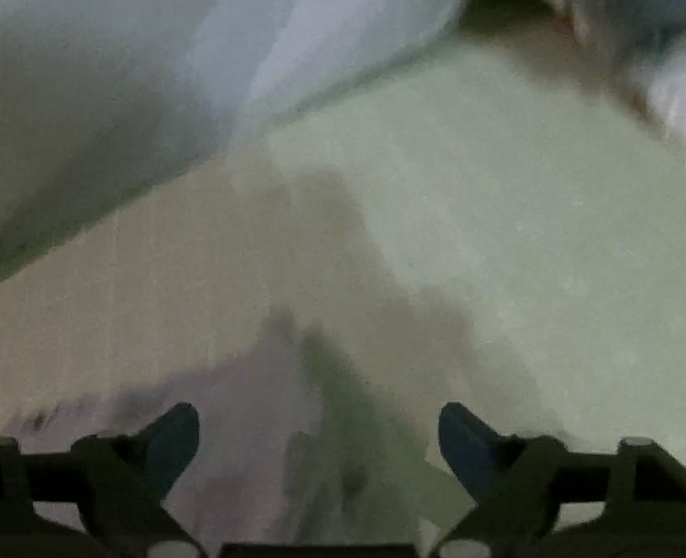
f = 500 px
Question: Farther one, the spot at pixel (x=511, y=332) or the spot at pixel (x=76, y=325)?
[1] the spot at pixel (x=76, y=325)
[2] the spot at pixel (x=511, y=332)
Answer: 1

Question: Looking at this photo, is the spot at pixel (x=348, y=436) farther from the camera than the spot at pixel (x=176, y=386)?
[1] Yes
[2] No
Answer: 2

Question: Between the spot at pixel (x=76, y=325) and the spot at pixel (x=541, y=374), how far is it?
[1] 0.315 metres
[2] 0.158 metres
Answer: 1

